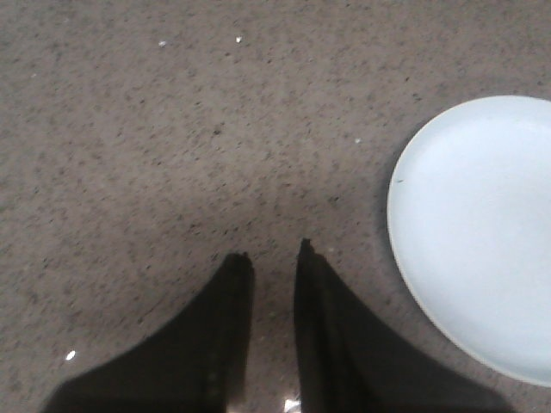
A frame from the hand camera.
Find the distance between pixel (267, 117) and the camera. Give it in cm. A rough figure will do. Looks like 30 centimeters.
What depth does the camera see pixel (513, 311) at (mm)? Around 258 millimeters.
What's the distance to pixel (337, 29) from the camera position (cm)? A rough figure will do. About 32 centimeters.
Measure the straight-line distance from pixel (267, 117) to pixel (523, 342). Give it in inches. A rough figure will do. Somewhere around 8 inches.
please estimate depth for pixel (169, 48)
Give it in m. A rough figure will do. About 0.31 meters from the camera.
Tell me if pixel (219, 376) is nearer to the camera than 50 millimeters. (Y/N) N
